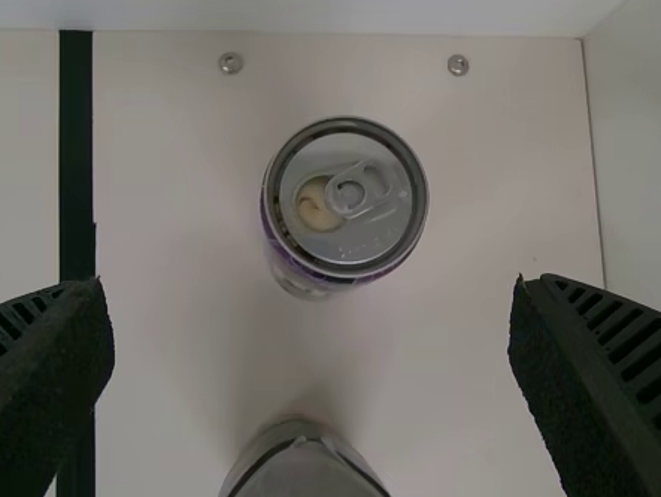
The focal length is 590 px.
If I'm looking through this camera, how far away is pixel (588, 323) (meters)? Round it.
around 0.09 m

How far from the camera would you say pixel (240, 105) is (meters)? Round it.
around 0.35 m

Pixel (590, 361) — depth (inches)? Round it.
around 3 in

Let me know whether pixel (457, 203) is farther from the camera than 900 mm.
nope

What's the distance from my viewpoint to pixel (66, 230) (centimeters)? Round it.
around 33 cm

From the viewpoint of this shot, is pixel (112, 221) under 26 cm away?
nope

